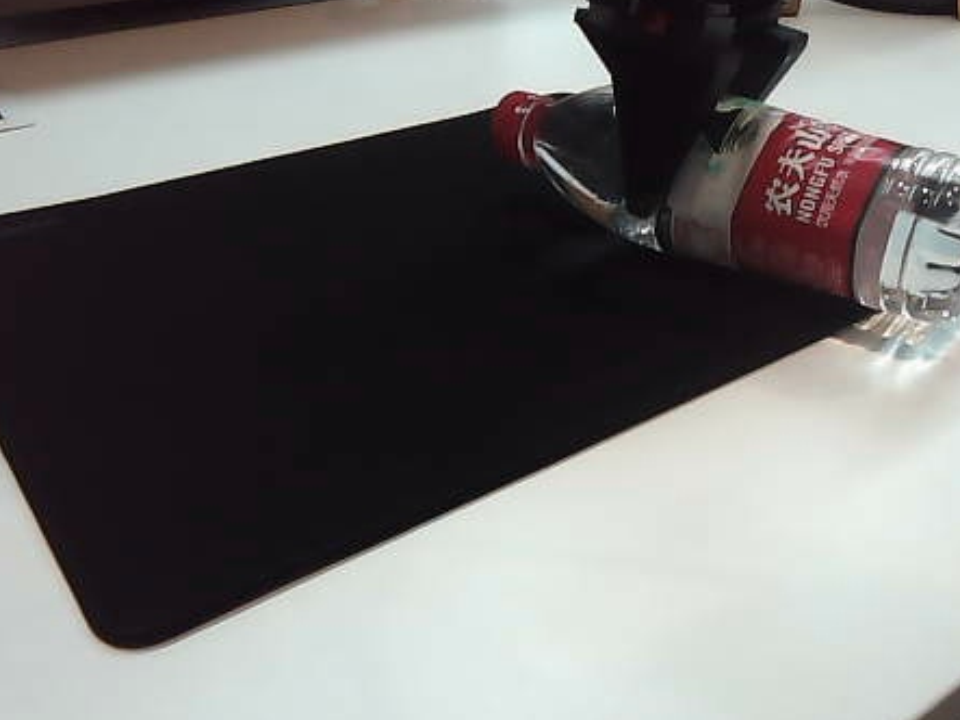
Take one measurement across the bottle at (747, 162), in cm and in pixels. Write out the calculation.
Real size: about 6.3 cm
Endpoints: (721, 262), (762, 105)
Size in pixels = sqrt((762 - 721)^2 + (262 - 105)^2) = 162 px
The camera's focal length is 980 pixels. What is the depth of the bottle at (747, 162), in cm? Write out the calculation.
Depth = focal length * real size / size in pixels = 980 * 6.3 / 162 = 38.1 cm
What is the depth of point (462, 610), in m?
0.271
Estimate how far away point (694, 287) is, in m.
0.414
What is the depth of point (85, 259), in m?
0.411
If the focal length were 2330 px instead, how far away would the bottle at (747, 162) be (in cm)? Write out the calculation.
Depth = focal length * real size / size in pixels = 2330 * 6.3 / 162 = 90.6 cm
